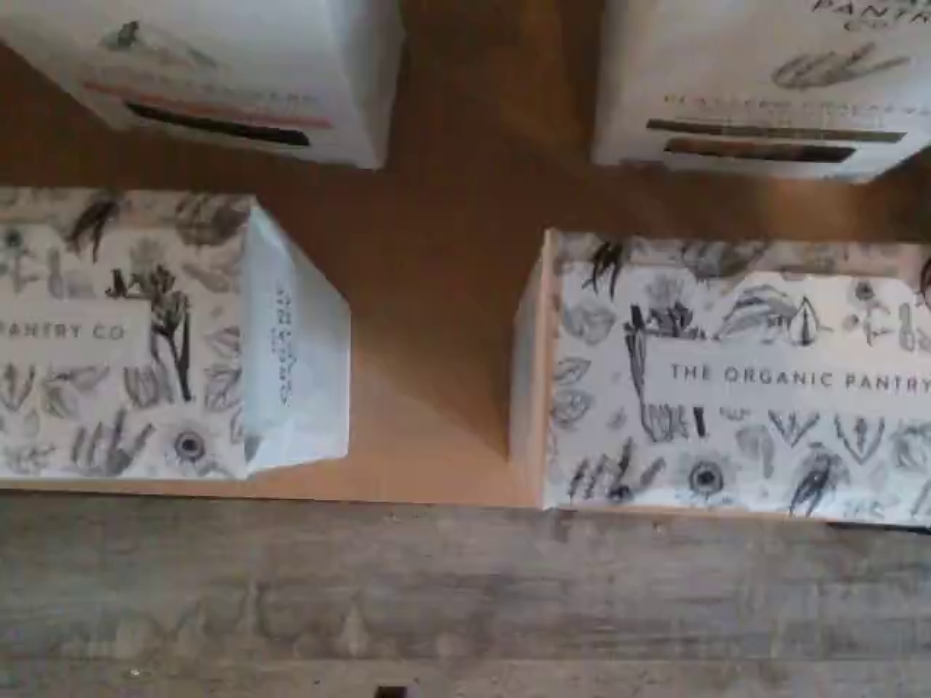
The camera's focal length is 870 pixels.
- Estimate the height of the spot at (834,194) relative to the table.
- It's 0.0 cm up.
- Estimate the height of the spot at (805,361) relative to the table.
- Its height is 19.6 cm.
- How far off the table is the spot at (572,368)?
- Its height is 19.2 cm.
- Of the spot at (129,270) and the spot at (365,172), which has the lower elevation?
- It's the spot at (365,172).
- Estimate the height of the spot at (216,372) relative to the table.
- Its height is 18.7 cm.
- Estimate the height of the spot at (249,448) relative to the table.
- It's 18.4 cm up.
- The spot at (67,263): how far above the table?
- It's 18.6 cm up.
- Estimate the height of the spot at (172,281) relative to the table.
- Its height is 18.8 cm.
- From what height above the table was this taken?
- It's 38.2 cm up.
